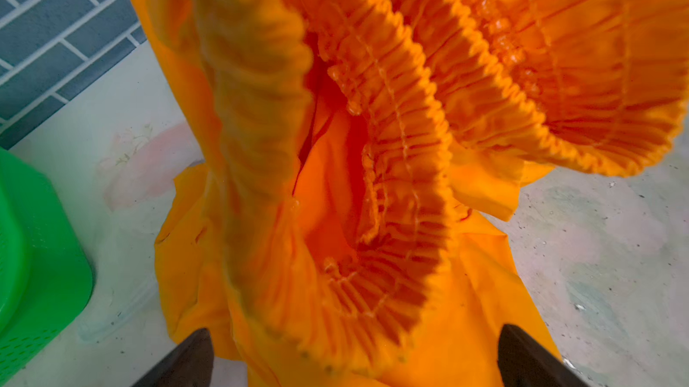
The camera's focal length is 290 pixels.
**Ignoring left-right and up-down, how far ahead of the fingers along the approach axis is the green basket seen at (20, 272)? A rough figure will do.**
About 10 cm

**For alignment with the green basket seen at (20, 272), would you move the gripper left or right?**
Left

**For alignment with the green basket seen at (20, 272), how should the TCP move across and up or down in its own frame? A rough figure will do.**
Left: 25 cm; down: 7 cm

